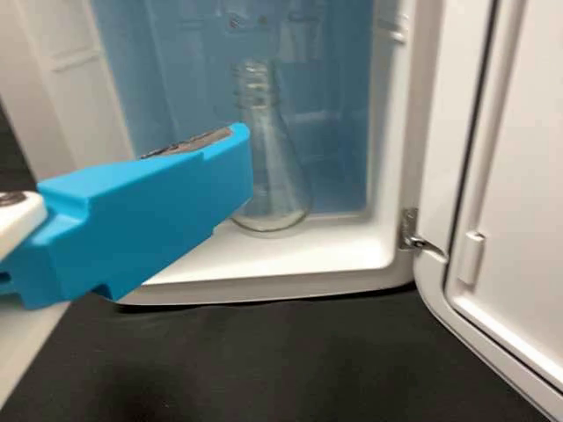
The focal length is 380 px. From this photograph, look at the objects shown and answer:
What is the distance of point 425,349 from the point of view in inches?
10.32

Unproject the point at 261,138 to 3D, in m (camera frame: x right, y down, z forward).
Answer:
(-0.013, -0.060, 0.314)

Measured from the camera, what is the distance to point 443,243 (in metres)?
0.246

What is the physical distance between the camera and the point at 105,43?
0.311 m

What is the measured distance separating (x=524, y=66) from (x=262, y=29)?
28.3 centimetres

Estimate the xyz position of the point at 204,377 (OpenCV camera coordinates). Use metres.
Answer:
(-0.049, 0.111, 0.258)

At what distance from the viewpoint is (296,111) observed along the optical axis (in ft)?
1.421

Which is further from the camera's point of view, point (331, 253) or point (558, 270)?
point (331, 253)

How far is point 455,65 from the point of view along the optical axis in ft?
0.666

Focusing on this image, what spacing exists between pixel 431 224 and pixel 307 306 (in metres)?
0.115

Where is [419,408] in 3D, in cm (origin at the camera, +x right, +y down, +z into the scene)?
(8.3, 11.6, 22.9)

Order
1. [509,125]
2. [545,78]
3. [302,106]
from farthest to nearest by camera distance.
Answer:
[302,106]
[509,125]
[545,78]

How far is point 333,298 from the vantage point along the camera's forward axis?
1.017 feet

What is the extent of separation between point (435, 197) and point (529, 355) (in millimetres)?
101

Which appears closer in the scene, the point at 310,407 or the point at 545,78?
the point at 545,78

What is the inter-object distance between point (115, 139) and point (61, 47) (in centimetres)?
7.9

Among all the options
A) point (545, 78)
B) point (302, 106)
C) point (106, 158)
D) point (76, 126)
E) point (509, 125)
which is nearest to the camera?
point (545, 78)

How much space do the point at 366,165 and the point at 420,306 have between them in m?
0.129

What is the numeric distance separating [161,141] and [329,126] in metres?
0.187

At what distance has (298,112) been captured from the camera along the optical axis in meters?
0.434

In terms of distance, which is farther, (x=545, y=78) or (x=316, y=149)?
(x=316, y=149)

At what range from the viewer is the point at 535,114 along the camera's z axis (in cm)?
17.8

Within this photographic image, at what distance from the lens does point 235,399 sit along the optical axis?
9.58 inches
